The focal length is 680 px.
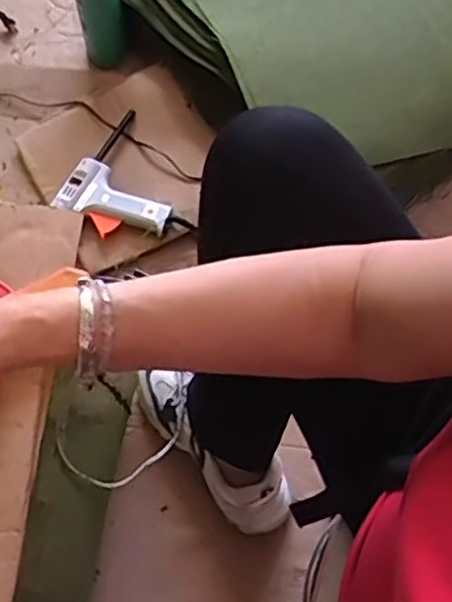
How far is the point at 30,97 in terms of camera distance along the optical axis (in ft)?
3.44

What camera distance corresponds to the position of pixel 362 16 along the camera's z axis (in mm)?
922

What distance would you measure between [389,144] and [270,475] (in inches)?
18.10

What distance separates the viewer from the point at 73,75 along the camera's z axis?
3.459ft

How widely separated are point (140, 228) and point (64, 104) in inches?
9.79

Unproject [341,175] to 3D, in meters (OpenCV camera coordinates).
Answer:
(0.087, -0.097, 0.549)

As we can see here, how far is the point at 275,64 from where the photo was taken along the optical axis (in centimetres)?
92.1

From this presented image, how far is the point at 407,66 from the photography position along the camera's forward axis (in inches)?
36.04

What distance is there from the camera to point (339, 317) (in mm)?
405

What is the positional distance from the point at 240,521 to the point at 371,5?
0.68 metres

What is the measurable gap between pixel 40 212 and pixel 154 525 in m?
0.43

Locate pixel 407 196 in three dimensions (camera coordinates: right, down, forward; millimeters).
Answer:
(244, -141, 971)

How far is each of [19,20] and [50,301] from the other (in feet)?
3.02

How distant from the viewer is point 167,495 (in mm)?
839

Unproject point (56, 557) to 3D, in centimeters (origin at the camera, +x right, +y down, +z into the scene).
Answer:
(-20.2, 30.4, 77.8)

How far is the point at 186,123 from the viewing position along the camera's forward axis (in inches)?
40.34

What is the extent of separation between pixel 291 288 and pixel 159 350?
84 millimetres

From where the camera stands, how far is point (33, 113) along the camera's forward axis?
3.457 feet
